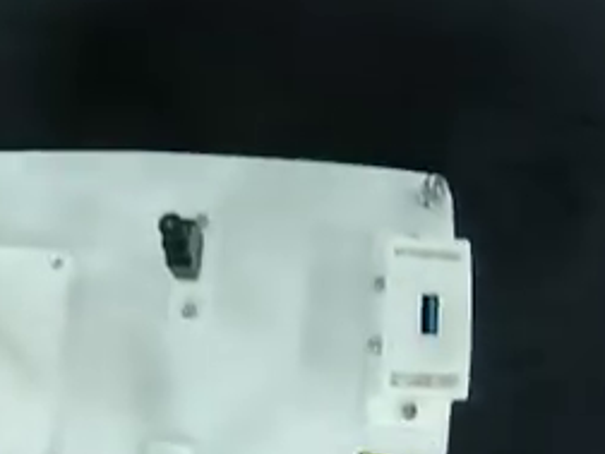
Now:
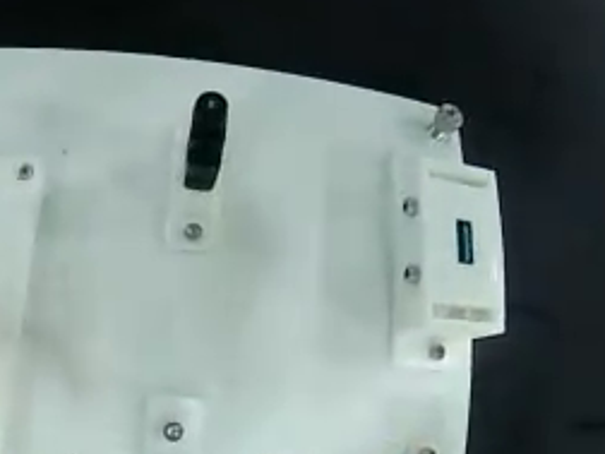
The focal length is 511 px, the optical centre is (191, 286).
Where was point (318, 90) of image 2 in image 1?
[307, 172]
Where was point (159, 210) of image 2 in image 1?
[165, 291]
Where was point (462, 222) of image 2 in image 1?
[428, 296]
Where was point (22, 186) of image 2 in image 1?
[56, 273]
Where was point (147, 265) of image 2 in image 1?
[153, 337]
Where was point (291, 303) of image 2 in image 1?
[272, 369]
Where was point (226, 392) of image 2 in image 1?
[214, 443]
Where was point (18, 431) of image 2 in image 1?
out of view
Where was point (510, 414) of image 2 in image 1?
out of view
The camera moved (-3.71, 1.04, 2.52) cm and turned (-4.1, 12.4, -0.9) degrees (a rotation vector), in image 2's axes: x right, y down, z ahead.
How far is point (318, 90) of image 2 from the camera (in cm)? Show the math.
Match in image 1: (307, 172)
Lens distortion: too large to triangulate
Depth ≈ 15.3 cm
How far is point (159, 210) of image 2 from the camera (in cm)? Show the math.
Match in image 1: (165, 291)
Lens distortion: small
With the camera's turn undone = (165, 291) rotated by (4.1, -12.4, 0.9) degrees = (51, 252)
Disparity in x = 51 - 159 = -108 px
Pixels from centre = 51 - 191 = -140 px
Depth = (focal length * move right - pixels from centre * move ahead) / disparity = (511 * (-3.71) - (-140) * 2.52) / (-108) = (-1895.81 - (-352.8)) / (-108) = -1543.01 / (-108) = 14.3 cm
